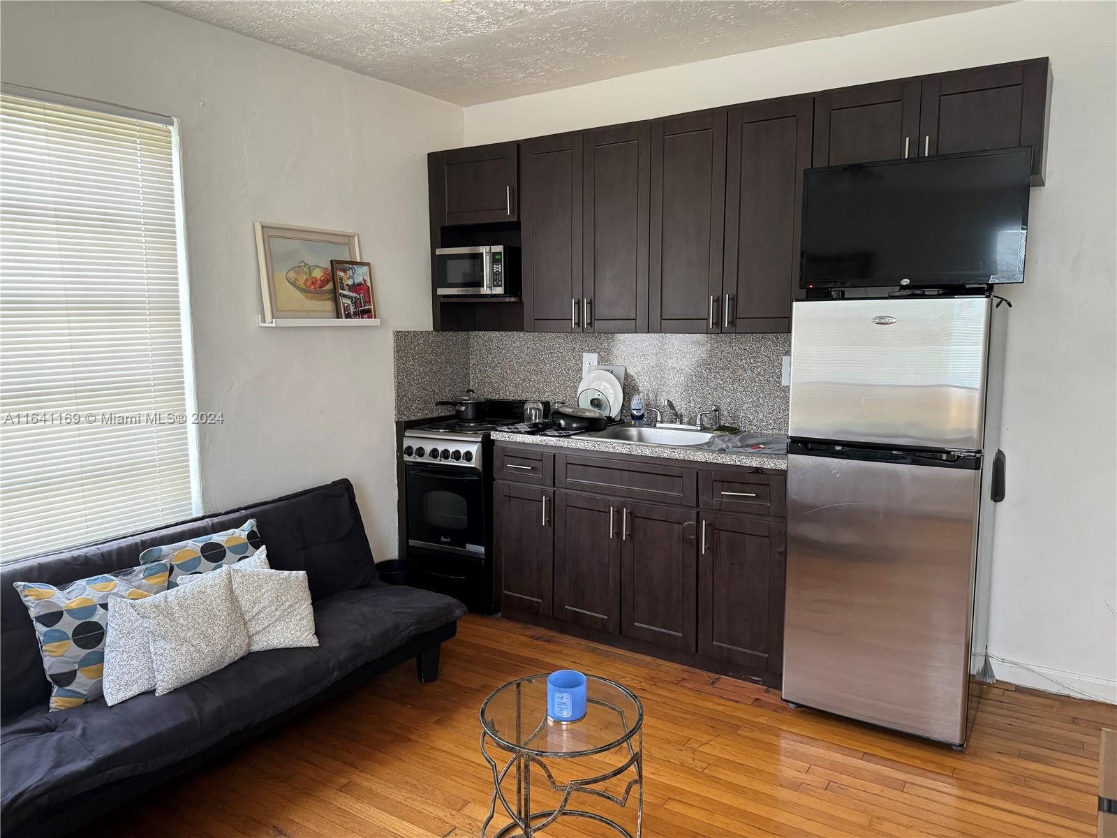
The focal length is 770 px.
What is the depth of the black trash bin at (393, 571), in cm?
403.9
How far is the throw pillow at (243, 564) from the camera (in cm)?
302.0
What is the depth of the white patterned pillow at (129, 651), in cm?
244.9
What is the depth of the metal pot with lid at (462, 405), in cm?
431.2
